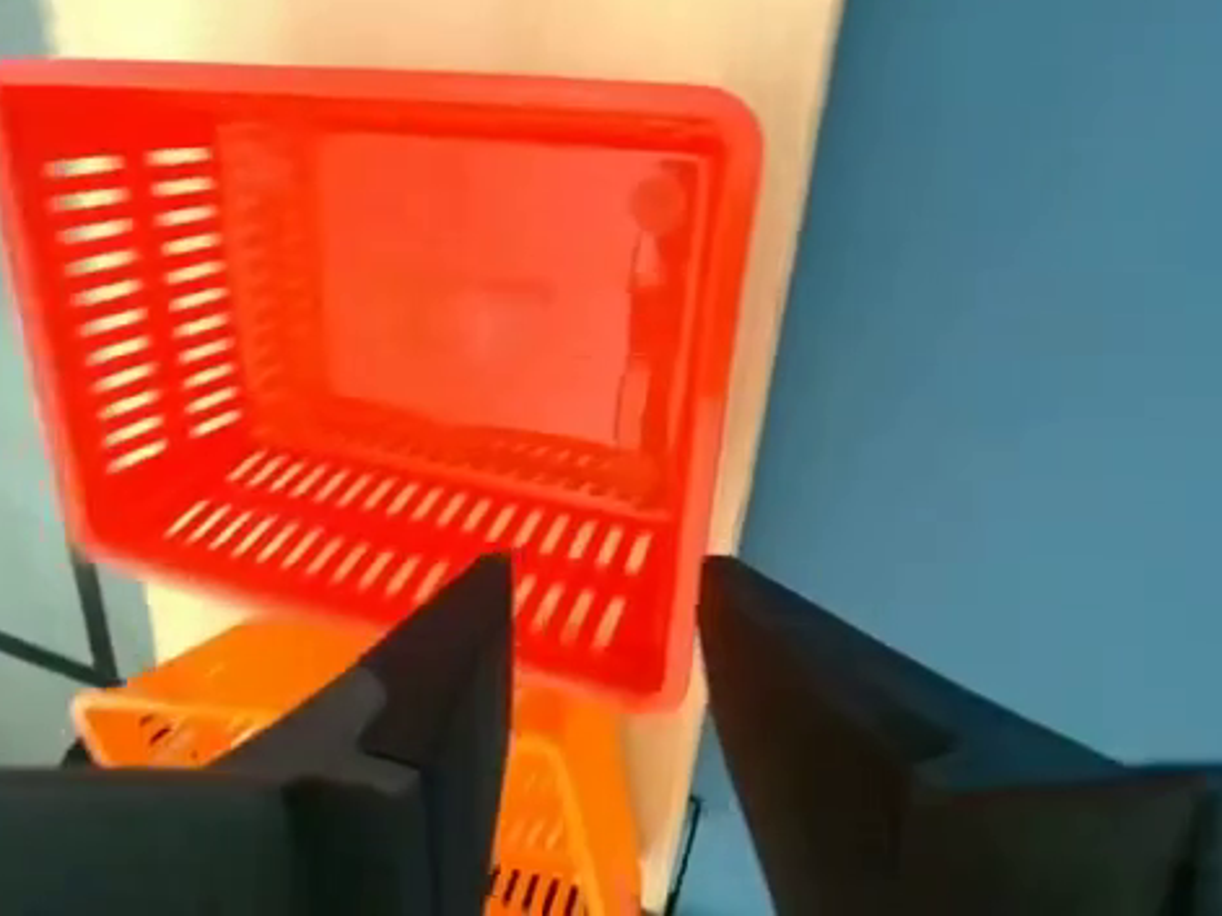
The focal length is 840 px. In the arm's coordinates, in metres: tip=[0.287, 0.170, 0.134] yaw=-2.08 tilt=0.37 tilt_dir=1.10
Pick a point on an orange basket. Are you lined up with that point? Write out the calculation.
Orange basket: pixel (380, 276)
Where the gripper would land: (689, 462)
Error right in the image ≈ -0.094 m
Error up in the image ≈ 0.022 m
Image right, in the arm's axes = (cos(yaw), sin(yaw)) = (cos(-2.08), sin(-2.08)) = (-0.487, -0.873)
Image up, in the arm's axes = (-sin(yaw), cos(yaw)) = (0.873, -0.487)
Move = error right × image right + error up × image up = -0.094 × (-0.487, -0.873) + 0.022 × (0.873, -0.487) = (0.065, 0.071) m
Goal = tip + move = (0.287, 0.170) + (0.065, 0.071) = (0.352, 0.241) m
Distance to move = √(0.065² + 0.071²) = 0.096 m
Lined up (within 0.02 m)? 0.096 ≥ 0.02, so no
